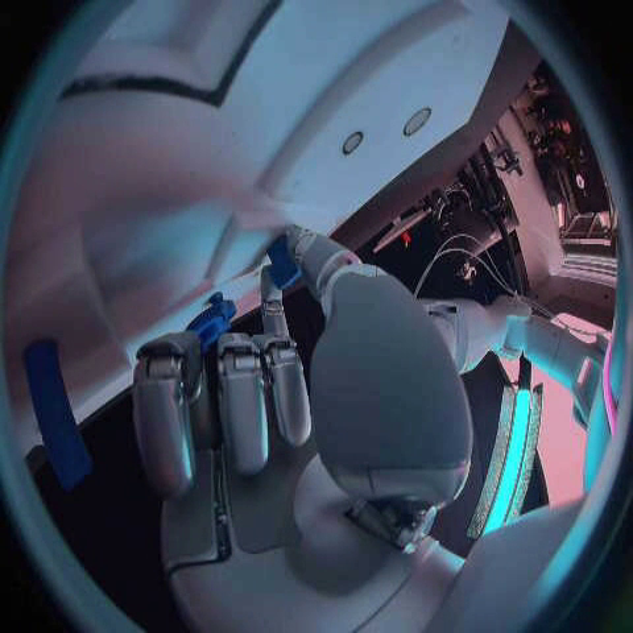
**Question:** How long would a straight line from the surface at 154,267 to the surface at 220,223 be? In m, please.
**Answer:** 0.04 m.

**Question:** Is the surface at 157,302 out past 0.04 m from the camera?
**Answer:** Yes.

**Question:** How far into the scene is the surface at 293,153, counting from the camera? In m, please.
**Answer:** 0.06 m.

